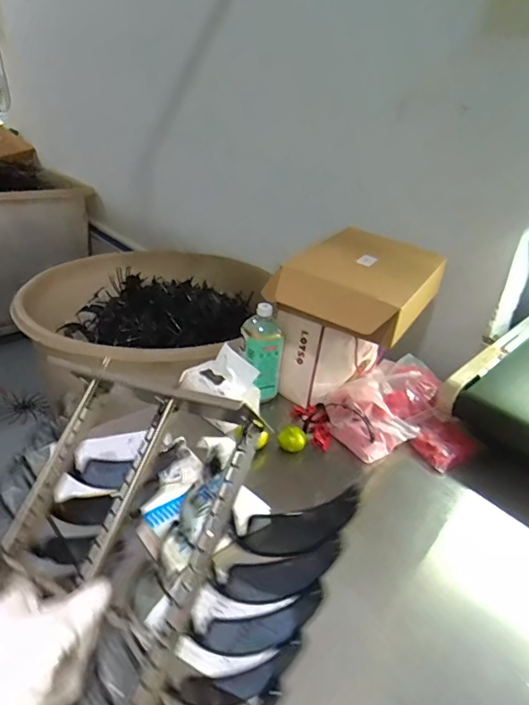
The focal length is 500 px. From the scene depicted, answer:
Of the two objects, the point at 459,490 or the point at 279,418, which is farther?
the point at 279,418

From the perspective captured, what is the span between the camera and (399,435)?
101.3 centimetres

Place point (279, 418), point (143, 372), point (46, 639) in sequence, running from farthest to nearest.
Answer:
point (143, 372) → point (279, 418) → point (46, 639)

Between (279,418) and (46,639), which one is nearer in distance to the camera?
(46,639)

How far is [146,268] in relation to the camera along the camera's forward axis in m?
1.990

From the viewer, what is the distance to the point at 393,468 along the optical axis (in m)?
0.960

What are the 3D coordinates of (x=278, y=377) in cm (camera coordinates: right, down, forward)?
(3.0, 5.5, 108.6)

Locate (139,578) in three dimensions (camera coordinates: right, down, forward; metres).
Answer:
(-0.103, 0.187, 0.414)

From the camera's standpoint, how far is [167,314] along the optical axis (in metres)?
1.557

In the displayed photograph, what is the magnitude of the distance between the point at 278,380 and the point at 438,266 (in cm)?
46.1

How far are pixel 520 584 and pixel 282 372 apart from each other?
60.5 cm

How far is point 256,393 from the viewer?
1.037 meters

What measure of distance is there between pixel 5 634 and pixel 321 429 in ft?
2.670

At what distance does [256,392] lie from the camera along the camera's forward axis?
1.039 m

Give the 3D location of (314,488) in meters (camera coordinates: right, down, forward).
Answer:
(0.090, 0.248, 0.912)

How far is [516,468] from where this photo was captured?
982 millimetres

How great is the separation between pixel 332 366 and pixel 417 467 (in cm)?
26.7

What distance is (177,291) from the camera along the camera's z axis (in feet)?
5.325

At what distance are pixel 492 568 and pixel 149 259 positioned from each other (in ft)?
5.098

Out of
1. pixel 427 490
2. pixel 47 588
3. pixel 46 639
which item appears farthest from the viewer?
pixel 427 490

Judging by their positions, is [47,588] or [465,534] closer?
[47,588]

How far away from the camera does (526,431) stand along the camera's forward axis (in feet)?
3.193

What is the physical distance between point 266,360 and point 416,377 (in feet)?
1.184
